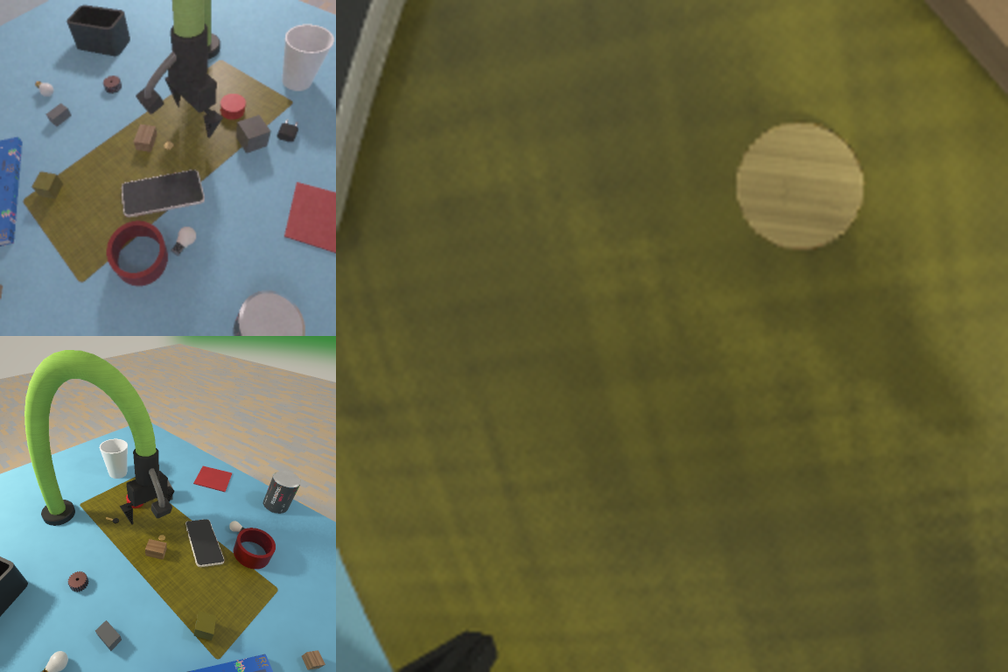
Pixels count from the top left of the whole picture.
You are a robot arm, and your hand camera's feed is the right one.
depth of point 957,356 0.119 meters.
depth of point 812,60 0.112 meters.
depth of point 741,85 0.115 meters.
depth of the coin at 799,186 0.115 meters.
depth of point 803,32 0.111 meters.
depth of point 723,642 0.144 meters.
